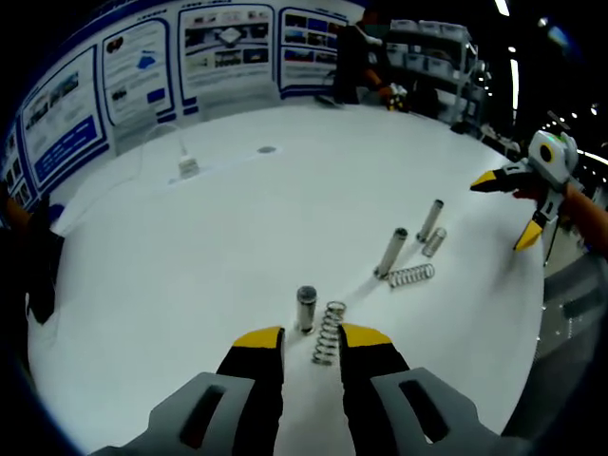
Which of the point at (445, 377) and the point at (456, 106) is the camera farther from? Answer in a sentence.
As for the point at (445, 377) and the point at (456, 106), the farther away is the point at (456, 106).

Between the point at (456, 106) and the point at (430, 222), how far is it? Answer in a sentence.
The segment joining the point at (430, 222) and the point at (456, 106) has a length of 2265mm.

the point at (183, 259) vs the point at (269, 114), which is further away
Answer in a sentence.
As for the point at (183, 259) and the point at (269, 114), the farther away is the point at (269, 114).

distance the point at (445, 377) and the point at (147, 285)
Tell me briefly.
Straight-line distance, the point at (445, 377) to the point at (147, 285): 300mm.

Depth reading at the point at (430, 222)? Answer in a sentence.
The z-distance from the camera to the point at (430, 222) is 199mm.

At what distance from the camera does the point at (147, 285) appear? Answer in a sentence.
The z-distance from the camera to the point at (147, 285) is 162mm.

